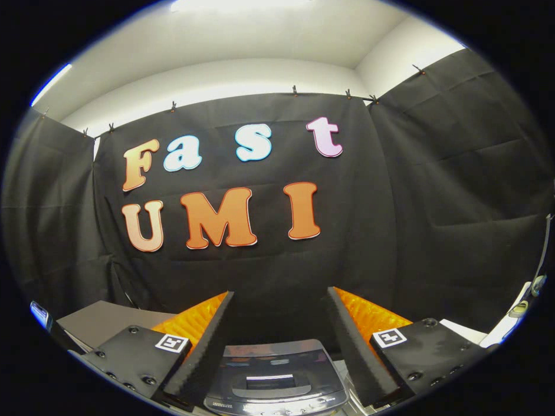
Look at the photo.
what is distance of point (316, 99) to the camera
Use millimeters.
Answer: 1048 mm
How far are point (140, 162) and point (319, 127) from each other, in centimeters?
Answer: 112 cm
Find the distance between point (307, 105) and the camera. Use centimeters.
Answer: 104 cm
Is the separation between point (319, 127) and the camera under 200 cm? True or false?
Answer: True
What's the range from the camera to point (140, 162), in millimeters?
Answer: 971 mm
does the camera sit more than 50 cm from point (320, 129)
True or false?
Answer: True
